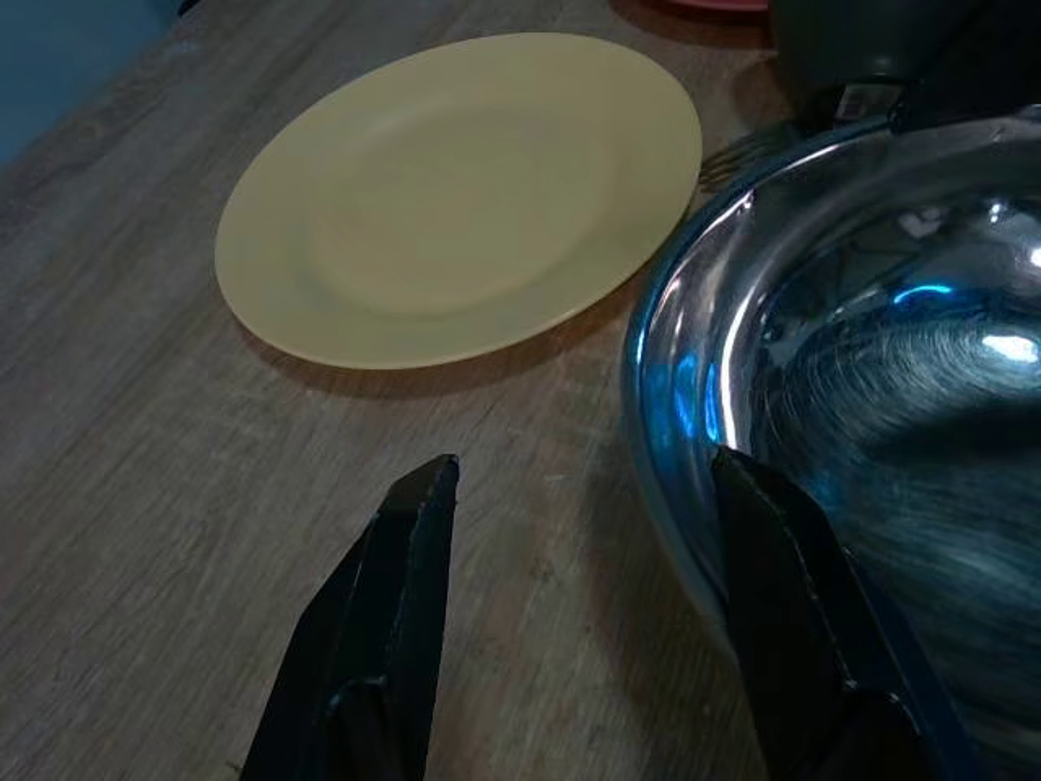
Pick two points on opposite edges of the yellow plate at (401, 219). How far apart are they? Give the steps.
True size ≈ 20.9 cm
Endpoints: (218, 280), (697, 121)
Apparent size = sqrt((697 - 218)^2 + (280 - 121)^2) = 505 px
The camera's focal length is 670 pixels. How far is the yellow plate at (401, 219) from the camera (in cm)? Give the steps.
Depth = focal length * true size / apparent size = 670 * 20.9 / 505 = 27.7 cm
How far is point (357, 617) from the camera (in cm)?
7.1
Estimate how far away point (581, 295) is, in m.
0.234
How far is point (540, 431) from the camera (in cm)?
22.0
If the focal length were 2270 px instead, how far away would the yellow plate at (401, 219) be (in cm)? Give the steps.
Depth = focal length * true size / apparent size = 2270 * 20.9 / 505 = 93.9 cm
